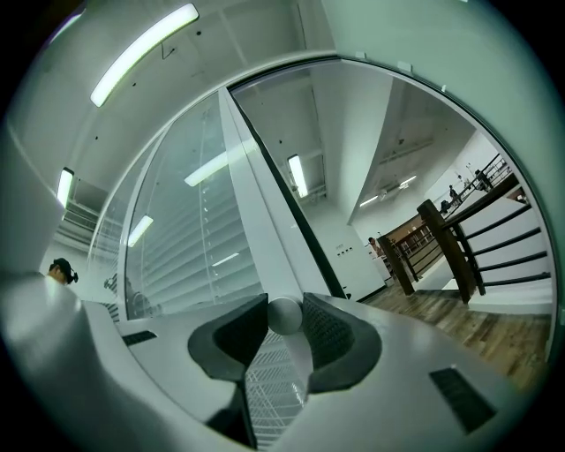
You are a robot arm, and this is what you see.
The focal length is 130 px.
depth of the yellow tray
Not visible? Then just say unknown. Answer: unknown
which is deeper the spot at pixel (163,224) or the spot at pixel (279,252) Answer: Of the spot at pixel (163,224) and the spot at pixel (279,252), the one with the larger depth is the spot at pixel (163,224).
